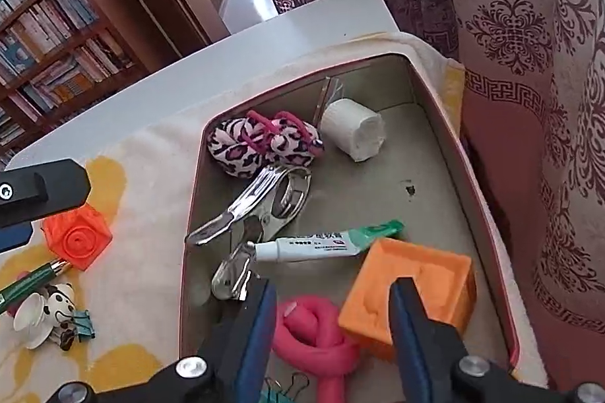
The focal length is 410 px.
[INFO] the white roll at (351,127) depth value: 29 cm
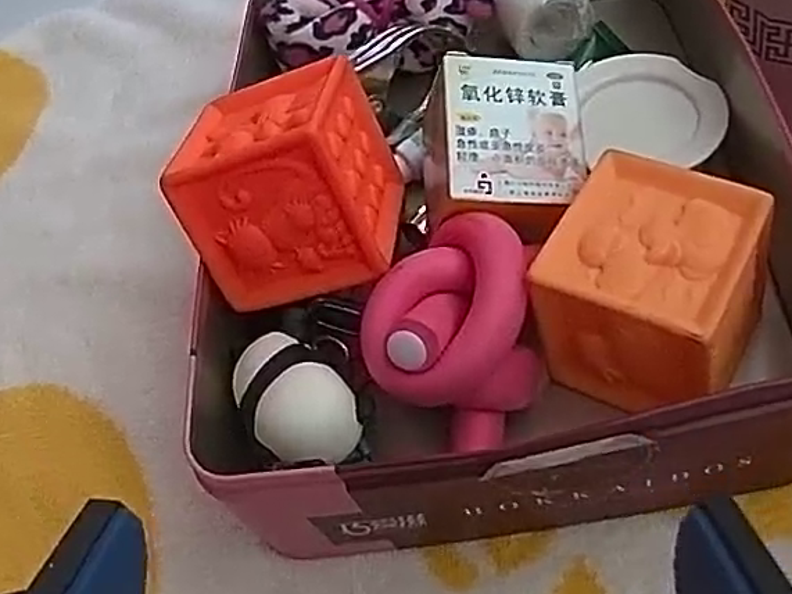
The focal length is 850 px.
[INFO] the pink knotted toy at (443,319) depth value: 24 cm
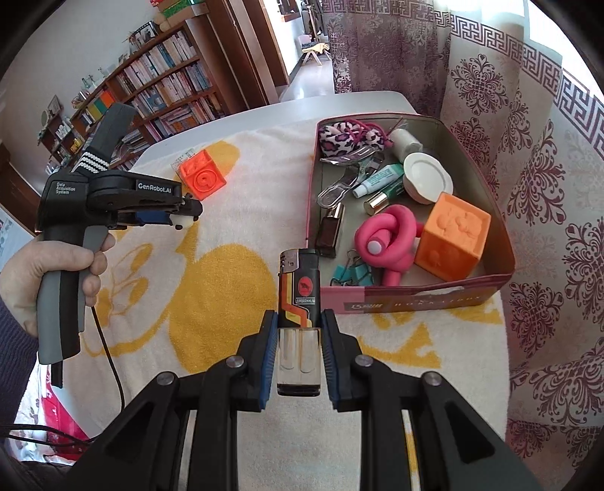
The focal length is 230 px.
[INFO] the orange cube at (456,229) depth value: 15 cm
